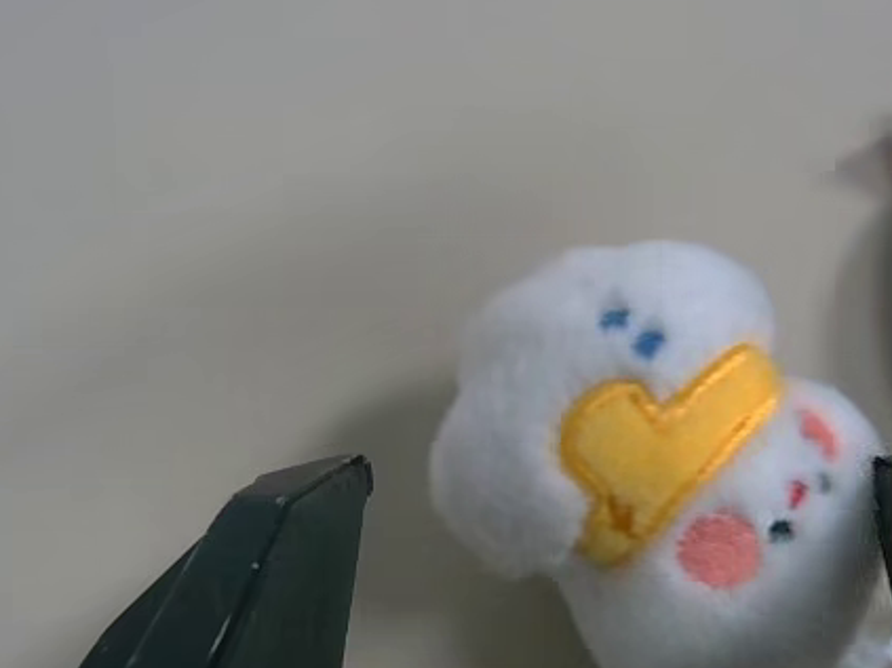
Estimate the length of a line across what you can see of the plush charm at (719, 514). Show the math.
Actual span: about 6.1 cm
Edges: (491, 300), (849, 636)
Span in the image = sqrt((849 - 491)^2 + (636 - 300)^2) = 491 px
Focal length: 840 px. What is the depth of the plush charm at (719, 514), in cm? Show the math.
Distance from the camera = focal length * actual span / span in the image = 840 * 6.1 / 491 = 10.4 cm
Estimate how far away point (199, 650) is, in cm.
6.2
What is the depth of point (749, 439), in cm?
10.2
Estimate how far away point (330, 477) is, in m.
0.095
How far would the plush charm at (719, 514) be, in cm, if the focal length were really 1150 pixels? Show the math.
Distance from the camera = focal length * actual span / span in the image = 1150 * 6.1 / 491 = 14.3 cm
